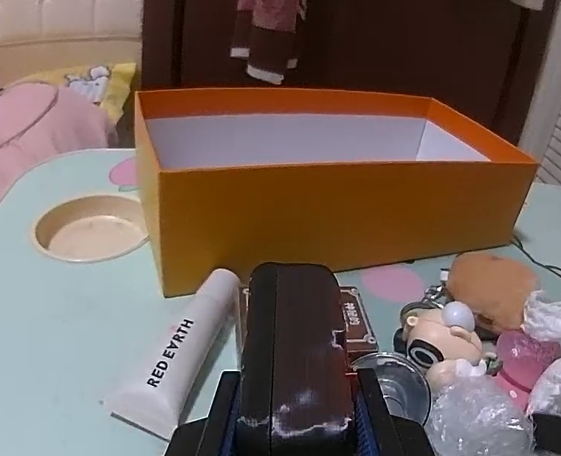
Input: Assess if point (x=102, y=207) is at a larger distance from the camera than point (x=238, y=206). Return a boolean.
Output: true
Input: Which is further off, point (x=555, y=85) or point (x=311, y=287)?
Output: point (x=555, y=85)
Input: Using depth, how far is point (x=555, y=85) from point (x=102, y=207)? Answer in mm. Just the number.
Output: 886
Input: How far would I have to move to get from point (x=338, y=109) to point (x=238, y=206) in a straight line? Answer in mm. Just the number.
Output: 163
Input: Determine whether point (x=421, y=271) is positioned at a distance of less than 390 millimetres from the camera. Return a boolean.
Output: true
